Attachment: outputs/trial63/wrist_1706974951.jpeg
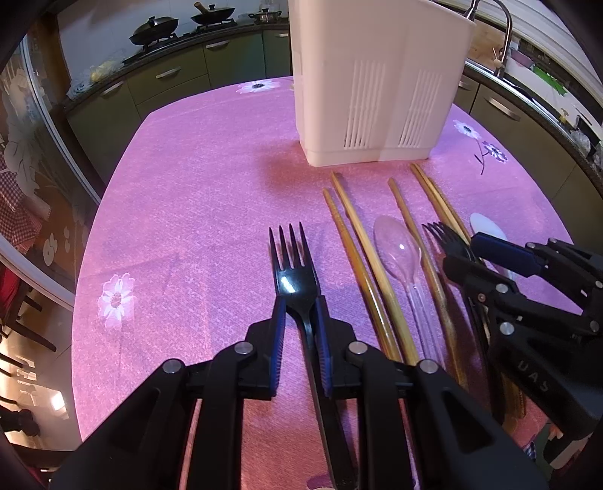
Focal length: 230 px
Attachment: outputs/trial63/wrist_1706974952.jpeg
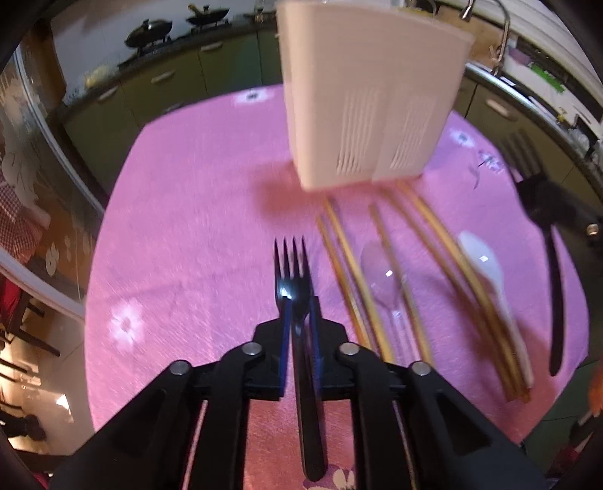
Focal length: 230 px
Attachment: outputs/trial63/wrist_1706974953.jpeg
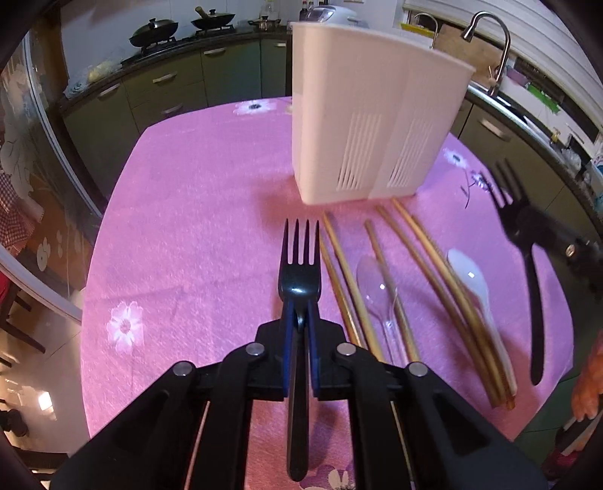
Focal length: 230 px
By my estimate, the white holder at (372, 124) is one hundred forty-eight millimetres from the camera.
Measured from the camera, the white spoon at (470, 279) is one hundred seventy-three millimetres away.
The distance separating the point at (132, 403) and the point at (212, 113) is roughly four hundred twenty-one millimetres.
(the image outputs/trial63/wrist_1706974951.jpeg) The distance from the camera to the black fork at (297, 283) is one hundred thirty-three millimetres.
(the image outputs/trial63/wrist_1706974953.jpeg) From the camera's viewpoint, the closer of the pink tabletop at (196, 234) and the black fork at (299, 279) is the black fork.
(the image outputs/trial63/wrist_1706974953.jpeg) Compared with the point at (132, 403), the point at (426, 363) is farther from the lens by ninety-three millimetres.
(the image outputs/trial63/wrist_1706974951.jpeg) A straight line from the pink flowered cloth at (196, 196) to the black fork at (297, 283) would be one hundred eighteen millimetres long.
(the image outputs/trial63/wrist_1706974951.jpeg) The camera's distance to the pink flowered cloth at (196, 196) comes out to one hundred eighty millimetres.
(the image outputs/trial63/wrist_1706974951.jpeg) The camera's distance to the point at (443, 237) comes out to one hundred fifty-two millimetres.
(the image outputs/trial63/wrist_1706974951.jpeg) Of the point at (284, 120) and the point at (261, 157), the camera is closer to the point at (261, 157).
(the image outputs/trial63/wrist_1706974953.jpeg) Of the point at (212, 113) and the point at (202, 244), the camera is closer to the point at (202, 244).
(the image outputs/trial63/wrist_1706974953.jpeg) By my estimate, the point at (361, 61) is one hundred three millimetres from the camera.
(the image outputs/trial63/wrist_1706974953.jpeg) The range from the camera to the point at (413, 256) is one hundred ninety-one millimetres.
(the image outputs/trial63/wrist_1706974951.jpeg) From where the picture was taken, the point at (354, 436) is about eighty-nine millimetres away.
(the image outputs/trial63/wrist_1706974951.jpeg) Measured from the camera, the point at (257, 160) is two hundred three millimetres away.
